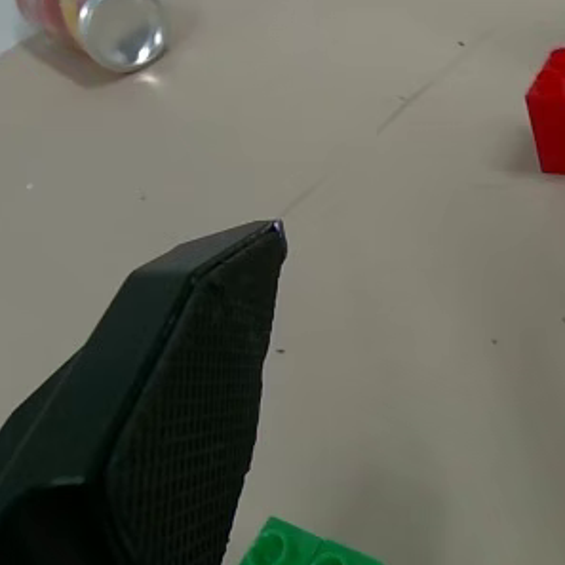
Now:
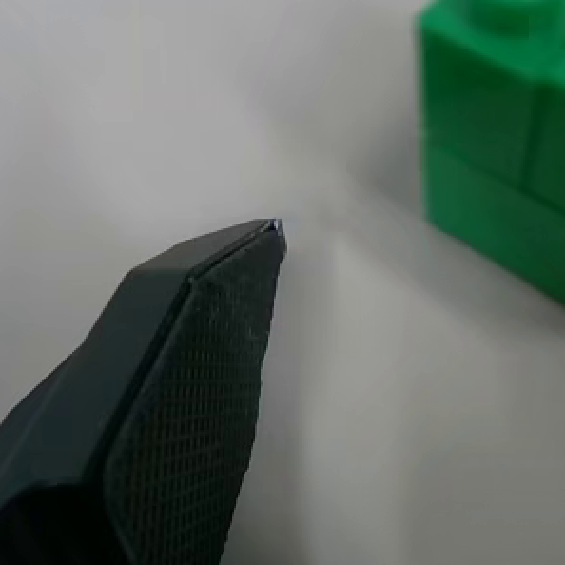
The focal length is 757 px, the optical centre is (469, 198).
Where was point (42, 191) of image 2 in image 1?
out of view
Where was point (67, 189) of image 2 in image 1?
out of view
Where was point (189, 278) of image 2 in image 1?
on the gripper
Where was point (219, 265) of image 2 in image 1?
on the gripper
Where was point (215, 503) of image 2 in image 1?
on the gripper
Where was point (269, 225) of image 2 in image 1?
on the gripper
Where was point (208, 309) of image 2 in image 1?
on the gripper
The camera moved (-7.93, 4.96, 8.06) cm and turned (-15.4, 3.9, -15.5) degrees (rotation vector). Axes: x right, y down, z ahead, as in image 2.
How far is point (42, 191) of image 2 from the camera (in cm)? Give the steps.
In image 1: out of view, so can't triangulate
Estimated depth ≈ 10.6 cm
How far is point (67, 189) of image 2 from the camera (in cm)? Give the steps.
In image 1: out of view, so can't triangulate
Estimated depth ≈ 10.7 cm
